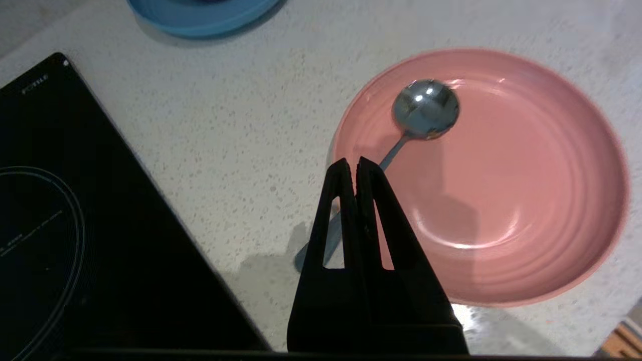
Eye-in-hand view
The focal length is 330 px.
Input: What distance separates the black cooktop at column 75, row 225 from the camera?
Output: Roughly 10.8in.
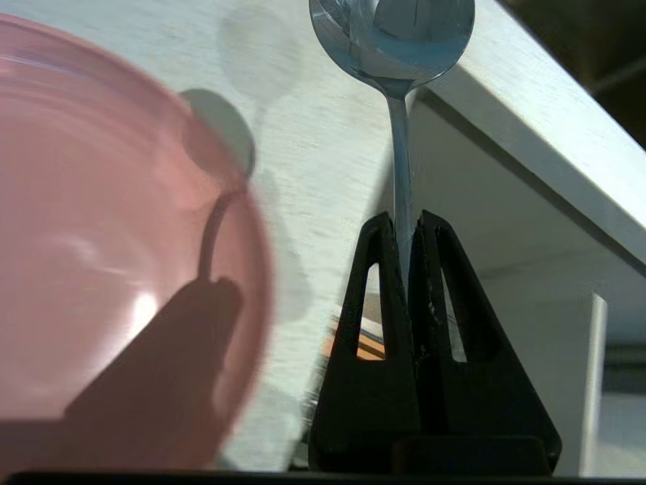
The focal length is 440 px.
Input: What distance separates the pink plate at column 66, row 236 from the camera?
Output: Roughly 7.2in.
